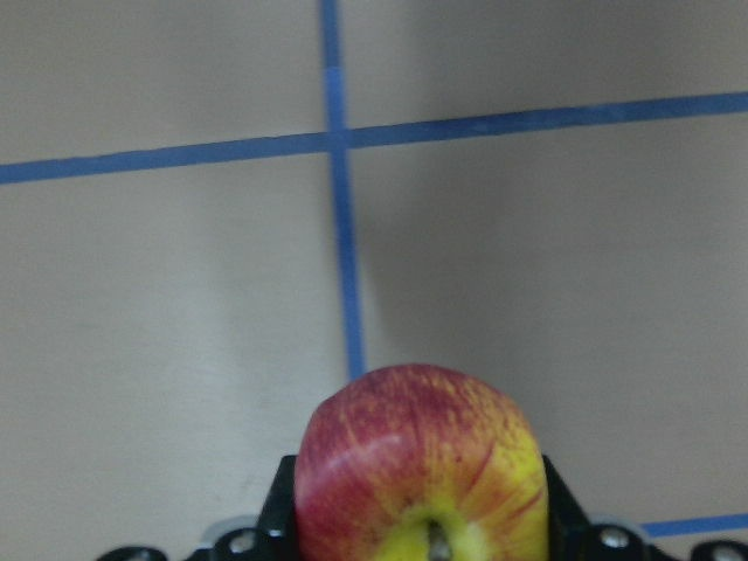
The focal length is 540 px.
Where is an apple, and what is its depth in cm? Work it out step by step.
Position in the image: (418, 461)
Edges: (296, 462), (542, 462)
Apparent span = 542 - 296 = 246 px
Physical span: about 6.0 cm
Distance from the camera = focal length * physical span / apparent span = 540 * 6.0 / 246 = 13.2 cm
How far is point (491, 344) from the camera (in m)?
0.29
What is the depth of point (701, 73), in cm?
26.8
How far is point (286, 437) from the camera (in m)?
0.30
